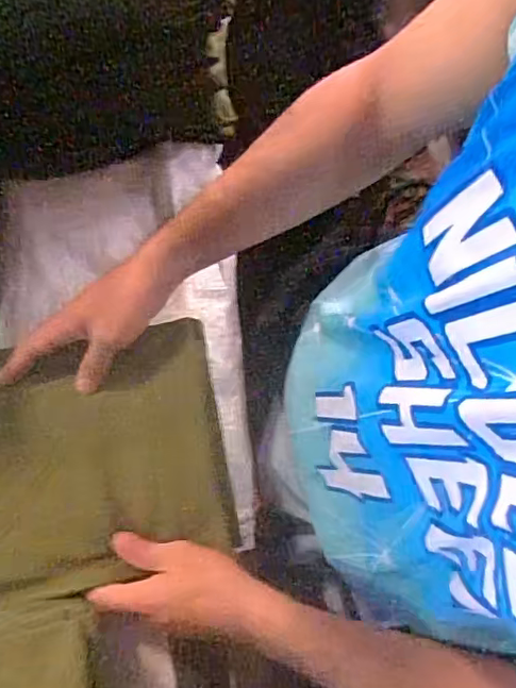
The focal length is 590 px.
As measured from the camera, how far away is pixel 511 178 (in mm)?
264

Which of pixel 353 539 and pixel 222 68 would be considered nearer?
pixel 353 539

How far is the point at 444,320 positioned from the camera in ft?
1.02

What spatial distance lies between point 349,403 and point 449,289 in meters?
0.14

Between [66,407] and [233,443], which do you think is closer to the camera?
[66,407]

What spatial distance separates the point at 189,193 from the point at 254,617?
443mm

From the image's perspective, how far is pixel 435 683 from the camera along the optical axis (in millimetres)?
420

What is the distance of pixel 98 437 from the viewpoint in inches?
21.27

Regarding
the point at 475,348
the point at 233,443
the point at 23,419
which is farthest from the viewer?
the point at 233,443

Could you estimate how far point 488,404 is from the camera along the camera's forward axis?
11.16 inches

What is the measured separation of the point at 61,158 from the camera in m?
0.65

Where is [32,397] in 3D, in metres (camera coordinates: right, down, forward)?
(-0.205, 0.048, 0.527)

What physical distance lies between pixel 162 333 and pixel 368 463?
24.3cm

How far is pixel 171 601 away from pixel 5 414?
21.9cm

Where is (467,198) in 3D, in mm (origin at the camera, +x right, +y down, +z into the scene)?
(99, -69, 291)

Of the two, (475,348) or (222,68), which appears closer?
(475,348)

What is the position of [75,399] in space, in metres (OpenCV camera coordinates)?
(-0.169, 0.051, 0.536)

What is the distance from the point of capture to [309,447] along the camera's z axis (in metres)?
0.50

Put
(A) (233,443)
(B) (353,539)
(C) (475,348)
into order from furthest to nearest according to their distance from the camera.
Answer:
(A) (233,443)
(B) (353,539)
(C) (475,348)

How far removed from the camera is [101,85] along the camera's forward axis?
0.59 meters

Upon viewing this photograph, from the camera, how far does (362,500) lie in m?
0.44

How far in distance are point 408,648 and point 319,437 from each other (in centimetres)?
16.4

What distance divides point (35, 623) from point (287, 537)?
29.6 cm
